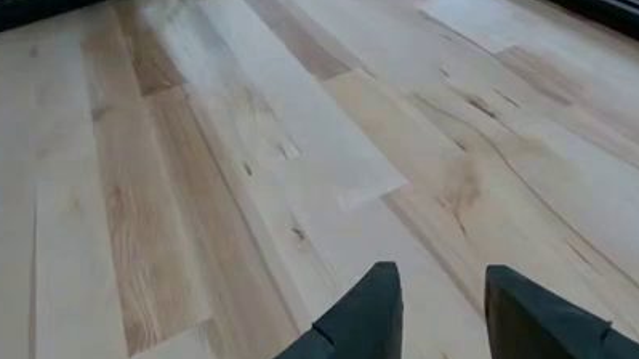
Operator: Distance of point column 606, row 53 from camera < 720mm? Return JSON.
Robot: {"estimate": true}
Operator: In this image, which is closer: point column 141, row 153 or point column 250, row 228? Return JSON.
Robot: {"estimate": "point column 250, row 228"}
Operator: What is the distance between the camera and point column 144, row 358 (millimetres)? Return JSON.
Robot: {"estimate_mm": 265}
Operator: How far does point column 428, row 71 sit from point column 614, row 109 (millimetres)? Return JSON.
Robot: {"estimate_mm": 144}
Operator: Depth to point column 614, row 109, please. Give it in millimetres. Return JSON.
Robot: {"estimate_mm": 326}
Operator: Which is nearer to us in this shot, point column 428, row 71 or point column 63, row 8? Return JSON.
Robot: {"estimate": "point column 428, row 71"}
